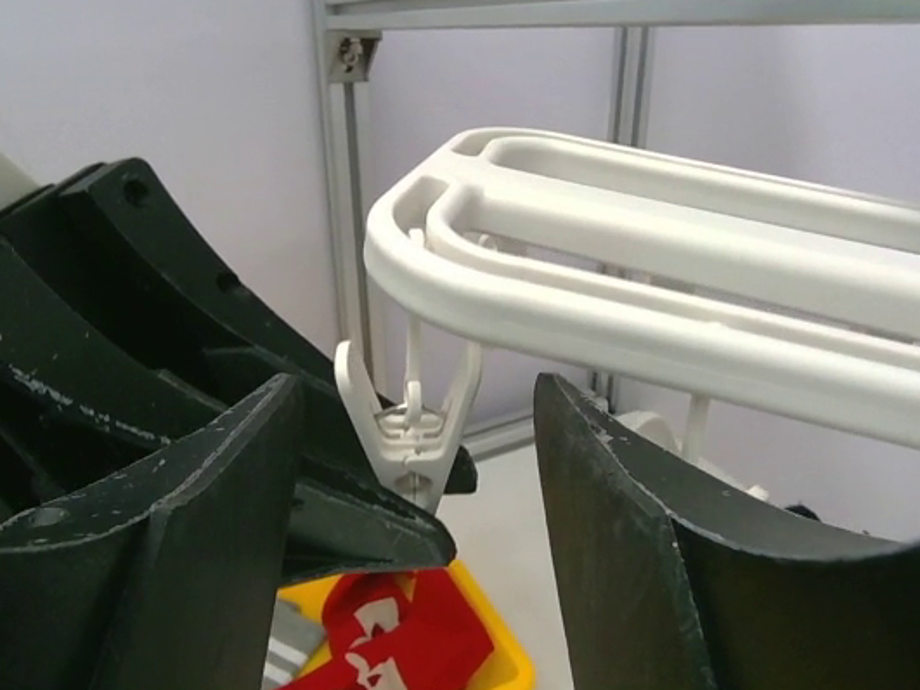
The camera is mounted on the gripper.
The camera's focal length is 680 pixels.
(1) what sideways move puts the gripper in line with the white clip peg at (409, 442)? In meters, please.
Solution: left by 0.002
(2) Forward gap along the tool axis between gripper tips and the yellow tray at (501, 687)? In meters, please.
Solution: 0.011
(3) Exercise: find the lateral displacement from the fingertips to the yellow tray at (501, 687). In meters, please.
Solution: right by 0.048
